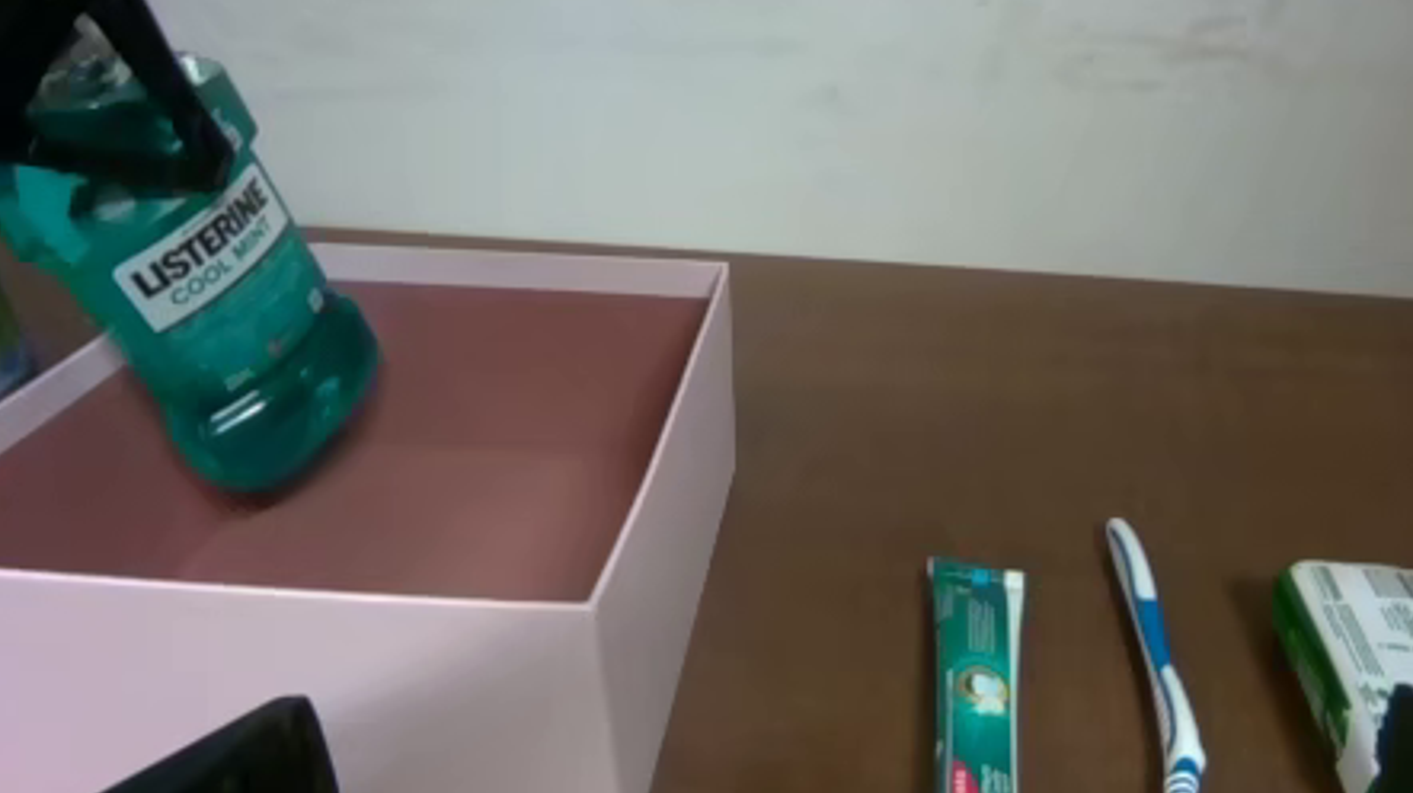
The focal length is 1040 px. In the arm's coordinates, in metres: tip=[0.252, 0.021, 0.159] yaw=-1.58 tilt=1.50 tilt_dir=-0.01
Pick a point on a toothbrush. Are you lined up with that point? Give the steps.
Toothbrush: at (1133, 567)
Going straight down, the gripper lands: below the image
Error right in the image: about 0.110 m
Error up in the image: about 0.224 m
Image right, in the arm's axes = (cos(yaw), sin(yaw)) = (cos(-1.58), sin(-1.58)) = (-0.009, -1.000)
Image up, in the arm's axes = (-sin(yaw), cos(yaw)) = (1.000, -0.009)
Move = error right * image right + error up * image up = 0.110 * (-0.009, -1.000) + 0.224 * (1.000, -0.009) = (0.223, -0.112) m
New position = tip + move = (0.252, 0.021) + (0.223, -0.112) = (0.475, -0.091) m
Distance to move = sqrt(0.223^2 + (-0.112)^2) = 0.250 m
Lined up (within 0.02 m)? 0.250 >= 0.02, so no
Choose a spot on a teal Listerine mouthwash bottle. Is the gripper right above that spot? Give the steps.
Teal Listerine mouthwash bottle: at (187, 266)
Going straight down, the gripper lands: below the image
Error right in the image: about -0.196 m
Error up in the image: about 0.223 m
Image right, in the arm's axes = (cos(yaw), sin(yaw)) = (cos(-1.58), sin(-1.58)) = (-0.009, -1.000)
Image up, in the arm's axes = (-sin(yaw), cos(yaw)) = (1.000, -0.009)
Move = error right * image right + error up * image up = -0.196 * (-0.009, -1.000) + 0.223 * (1.000, -0.009) = (0.225, 0.194) m
New position = tip + move = (0.252, 0.021) + (0.225, 0.194) = (0.477, 0.215) m
Distance to move = sqrt(0.225^2 + 0.194^2) = 0.297 m
Lined up (within 0.02 m)? 0.297 >= 0.02, so no
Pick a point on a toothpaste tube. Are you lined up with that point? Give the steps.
Toothpaste tube: at (976, 596)
Going straight down, the gripper lands: below the image
Error right in the image: about 0.051 m
Error up in the image: about 0.203 m
Image right, in the arm's axes = (cos(yaw), sin(yaw)) = (cos(-1.58), sin(-1.58)) = (-0.009, -1.000)
Image up, in the arm's axes = (-sin(yaw), cos(yaw)) = (1.000, -0.009)
Move = error right * image right + error up * image up = 0.051 * (-0.009, -1.000) + 0.203 * (1.000, -0.009) = (0.203, -0.053) m
New position = tip + move = (0.252, 0.021) + (0.203, -0.053) = (0.455, -0.032) m
Distance to move = sqrt(0.203^2 + (-0.053)^2) = 0.210 m
Lined up (within 0.02 m)? 0.210 >= 0.02, so no
